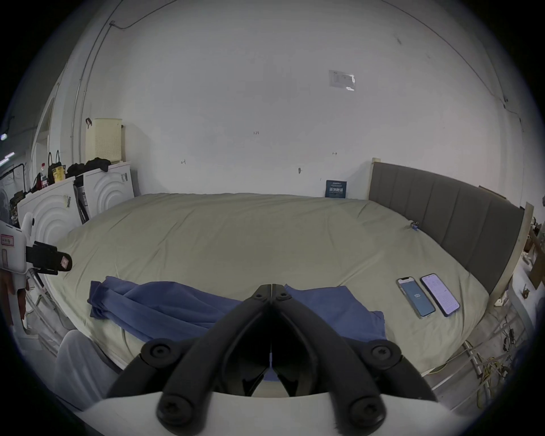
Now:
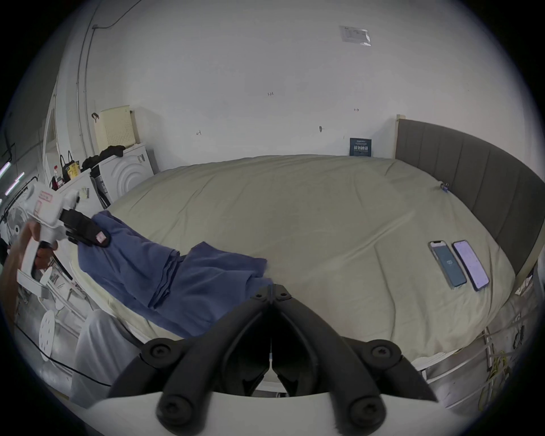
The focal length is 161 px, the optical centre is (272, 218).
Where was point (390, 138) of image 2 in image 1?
[364, 180]
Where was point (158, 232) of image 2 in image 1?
[138, 261]
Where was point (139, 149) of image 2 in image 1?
[123, 167]
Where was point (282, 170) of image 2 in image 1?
[261, 210]
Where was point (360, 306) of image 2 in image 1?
hidden
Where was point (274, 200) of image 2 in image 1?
[252, 241]
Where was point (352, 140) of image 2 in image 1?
[328, 182]
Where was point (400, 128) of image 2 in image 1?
[374, 170]
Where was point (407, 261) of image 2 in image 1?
[375, 298]
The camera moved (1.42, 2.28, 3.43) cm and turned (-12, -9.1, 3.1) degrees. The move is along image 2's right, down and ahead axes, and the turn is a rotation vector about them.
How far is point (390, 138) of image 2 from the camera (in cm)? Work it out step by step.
Same point in image 1: (364, 180)
Lens distortion: too large to triangulate
Estimated depth: about 93.0 cm
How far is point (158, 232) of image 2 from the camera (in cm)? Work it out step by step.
Same point in image 1: (138, 261)
Lens distortion: too large to triangulate
Estimated depth: about 43.9 cm
